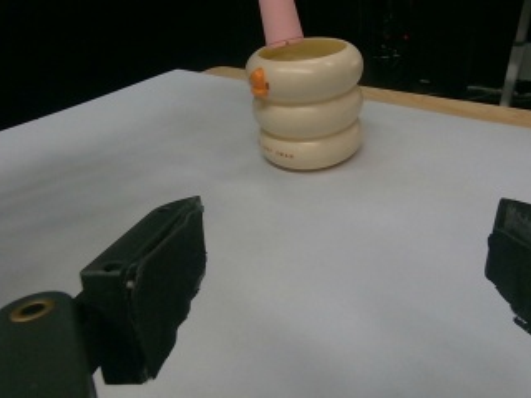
will need to grip the cream holder at pixel column 304, row 75, how wide is it
Report lengths in mm. A rough figure will do.
92 mm.

